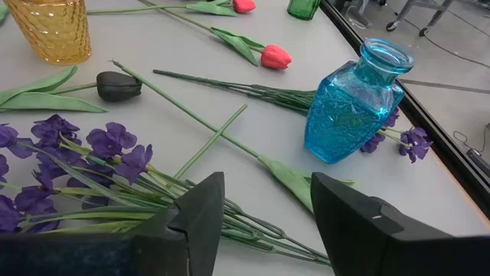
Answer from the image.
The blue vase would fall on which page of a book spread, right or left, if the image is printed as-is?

right

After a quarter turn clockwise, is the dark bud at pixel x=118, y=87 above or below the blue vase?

above

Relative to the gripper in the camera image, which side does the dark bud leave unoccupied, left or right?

right

